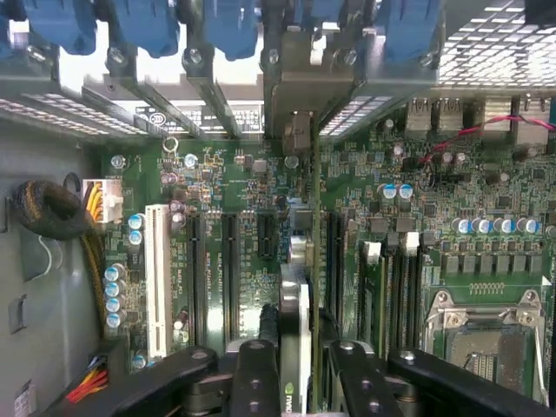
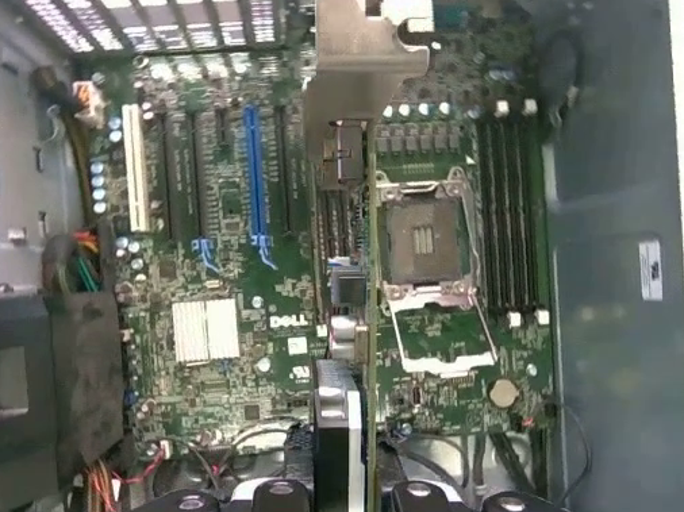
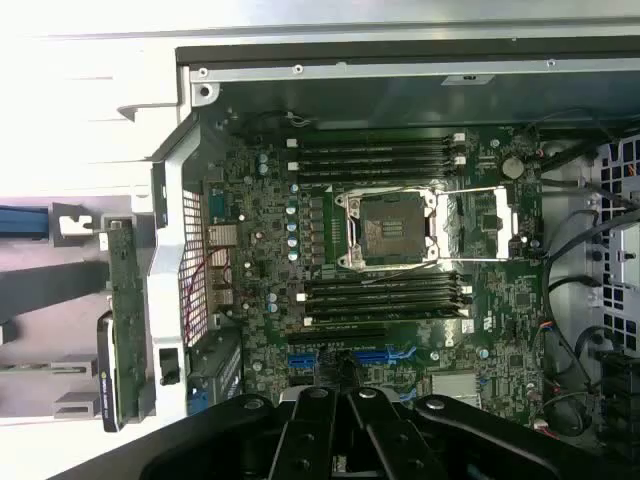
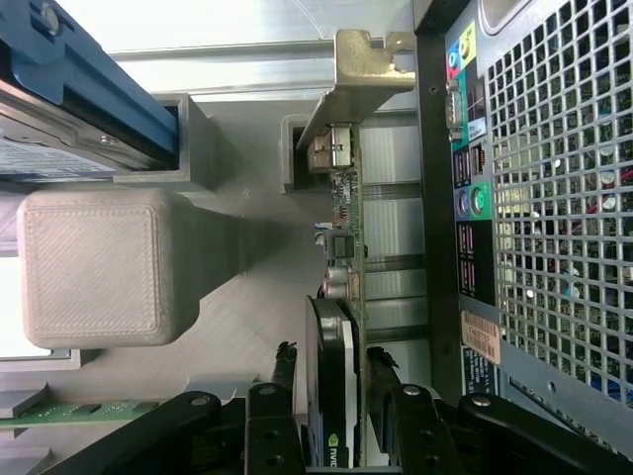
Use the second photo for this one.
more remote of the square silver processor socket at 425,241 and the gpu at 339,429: The square silver processor socket.
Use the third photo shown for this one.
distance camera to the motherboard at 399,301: 14.3in.
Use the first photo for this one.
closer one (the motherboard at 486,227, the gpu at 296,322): The gpu.
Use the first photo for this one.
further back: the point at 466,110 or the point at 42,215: The point at 466,110.
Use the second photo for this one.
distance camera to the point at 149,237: 14.5in.
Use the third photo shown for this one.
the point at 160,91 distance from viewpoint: 8.0in.
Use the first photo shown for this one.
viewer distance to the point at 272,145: 7.8in.
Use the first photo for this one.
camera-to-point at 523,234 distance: 8.2in.
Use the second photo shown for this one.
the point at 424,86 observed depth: 15.4in.
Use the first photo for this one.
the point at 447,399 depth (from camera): 3.4in.
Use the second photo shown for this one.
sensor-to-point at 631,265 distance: 11.8in.
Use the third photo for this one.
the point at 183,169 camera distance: 8.8in.
